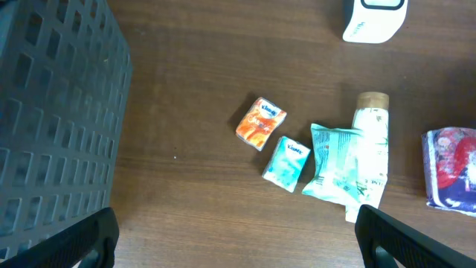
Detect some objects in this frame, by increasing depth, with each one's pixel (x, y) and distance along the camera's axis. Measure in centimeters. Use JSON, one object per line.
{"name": "gray plastic basket", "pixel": [66, 67], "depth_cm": 23.3}
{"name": "purple and red package", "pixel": [449, 153], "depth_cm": 35.8}
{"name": "teal plastic packet", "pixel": [335, 180], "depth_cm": 36.0}
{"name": "teal and white small packet", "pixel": [285, 167], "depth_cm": 37.7}
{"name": "white tube with cap", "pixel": [371, 116], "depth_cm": 38.3}
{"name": "orange small packet", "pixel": [264, 117], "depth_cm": 39.6}
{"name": "white plastic container", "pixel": [367, 21], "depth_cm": 40.6}

